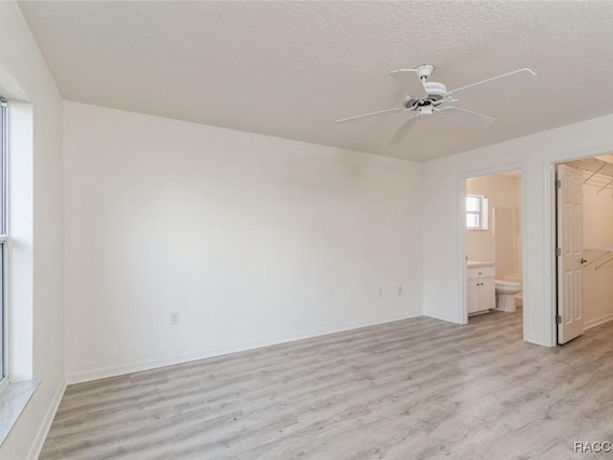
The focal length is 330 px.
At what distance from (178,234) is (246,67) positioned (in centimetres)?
178

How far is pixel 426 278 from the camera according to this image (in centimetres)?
515

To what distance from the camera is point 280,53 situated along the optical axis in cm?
213

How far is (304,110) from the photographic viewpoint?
309cm

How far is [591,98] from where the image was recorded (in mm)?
2820

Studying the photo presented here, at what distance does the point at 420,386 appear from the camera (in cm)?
276

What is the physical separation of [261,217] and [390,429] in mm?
2444

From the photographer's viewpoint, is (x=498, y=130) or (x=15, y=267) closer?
(x=15, y=267)

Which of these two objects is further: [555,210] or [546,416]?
[555,210]

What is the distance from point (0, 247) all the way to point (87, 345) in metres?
1.47

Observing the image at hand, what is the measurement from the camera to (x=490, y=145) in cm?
424

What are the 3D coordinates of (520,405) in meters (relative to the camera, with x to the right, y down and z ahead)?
(1.58, 1.29, 2.42)

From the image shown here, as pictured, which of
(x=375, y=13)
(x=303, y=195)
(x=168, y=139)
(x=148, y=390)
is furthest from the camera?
(x=303, y=195)

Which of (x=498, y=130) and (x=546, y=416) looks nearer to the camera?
(x=546, y=416)

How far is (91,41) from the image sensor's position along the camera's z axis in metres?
2.02

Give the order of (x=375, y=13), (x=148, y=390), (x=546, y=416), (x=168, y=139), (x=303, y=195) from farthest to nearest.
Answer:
(x=303, y=195) > (x=168, y=139) > (x=148, y=390) > (x=546, y=416) > (x=375, y=13)

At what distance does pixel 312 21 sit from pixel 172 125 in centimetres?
205

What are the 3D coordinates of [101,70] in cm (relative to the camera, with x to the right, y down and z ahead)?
(-146, -114, 237)

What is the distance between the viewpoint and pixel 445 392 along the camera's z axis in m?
2.64

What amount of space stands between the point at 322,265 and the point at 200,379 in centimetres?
195

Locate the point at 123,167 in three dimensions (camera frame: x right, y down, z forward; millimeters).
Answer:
(-1705, -579, 3099)

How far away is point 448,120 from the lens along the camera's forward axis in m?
3.33

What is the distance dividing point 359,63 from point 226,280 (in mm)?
2471
